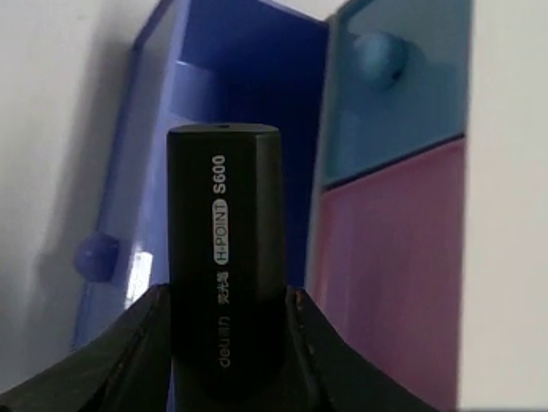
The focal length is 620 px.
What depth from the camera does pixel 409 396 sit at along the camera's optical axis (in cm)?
8.5

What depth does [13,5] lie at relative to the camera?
277 mm

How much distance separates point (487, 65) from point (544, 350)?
8.1 centimetres

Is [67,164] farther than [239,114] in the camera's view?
No

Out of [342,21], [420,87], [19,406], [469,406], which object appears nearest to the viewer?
[19,406]

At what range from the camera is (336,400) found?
0.081 metres

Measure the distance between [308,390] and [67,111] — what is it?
0.228m

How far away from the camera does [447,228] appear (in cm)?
17.2

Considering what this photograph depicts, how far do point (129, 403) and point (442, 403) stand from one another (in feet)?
0.322

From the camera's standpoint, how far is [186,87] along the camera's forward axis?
0.308 metres

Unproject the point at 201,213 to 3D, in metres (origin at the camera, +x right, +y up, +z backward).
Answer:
(-0.015, -0.002, -0.131)

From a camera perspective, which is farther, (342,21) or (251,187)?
(342,21)

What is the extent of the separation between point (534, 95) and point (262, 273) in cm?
10.6

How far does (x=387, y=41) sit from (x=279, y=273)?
4.23 inches

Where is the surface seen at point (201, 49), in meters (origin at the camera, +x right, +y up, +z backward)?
(-0.034, 0.074, -0.296)

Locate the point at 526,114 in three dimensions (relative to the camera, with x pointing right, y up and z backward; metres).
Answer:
(0.073, 0.026, -0.183)

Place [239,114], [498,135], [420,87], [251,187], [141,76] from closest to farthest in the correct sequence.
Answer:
1. [251,187]
2. [498,135]
3. [420,87]
4. [141,76]
5. [239,114]

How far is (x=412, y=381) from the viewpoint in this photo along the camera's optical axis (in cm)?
17.3

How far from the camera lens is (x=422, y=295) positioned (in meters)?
0.176

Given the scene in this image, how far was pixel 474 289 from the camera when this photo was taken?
16.2 cm

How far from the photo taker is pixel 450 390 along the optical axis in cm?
15.8

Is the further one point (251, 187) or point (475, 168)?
point (475, 168)

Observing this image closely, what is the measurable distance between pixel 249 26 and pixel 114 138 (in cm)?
8.0
